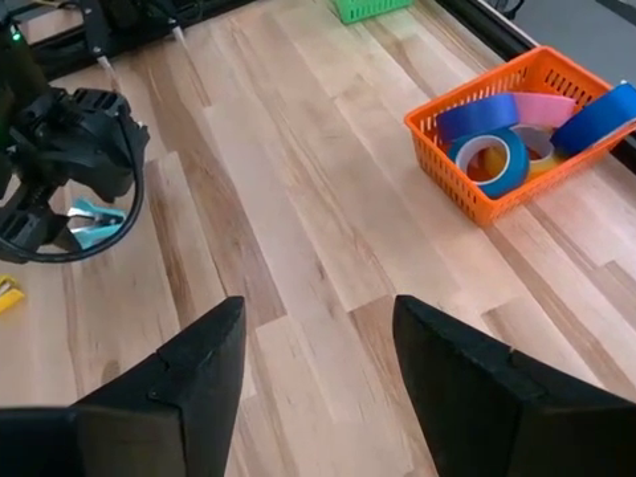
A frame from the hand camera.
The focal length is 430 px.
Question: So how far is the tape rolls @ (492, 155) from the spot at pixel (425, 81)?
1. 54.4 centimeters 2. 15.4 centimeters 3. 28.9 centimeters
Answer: 2.

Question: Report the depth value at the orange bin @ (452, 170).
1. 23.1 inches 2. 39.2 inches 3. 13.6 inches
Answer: 3.

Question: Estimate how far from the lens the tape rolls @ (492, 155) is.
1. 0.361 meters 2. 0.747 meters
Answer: 1.

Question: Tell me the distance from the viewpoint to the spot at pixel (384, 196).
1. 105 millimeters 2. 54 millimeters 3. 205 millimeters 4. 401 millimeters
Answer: 4.

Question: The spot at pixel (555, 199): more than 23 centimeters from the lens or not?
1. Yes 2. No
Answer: 1.

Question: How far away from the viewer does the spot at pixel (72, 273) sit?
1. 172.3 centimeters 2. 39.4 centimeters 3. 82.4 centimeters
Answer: 2.

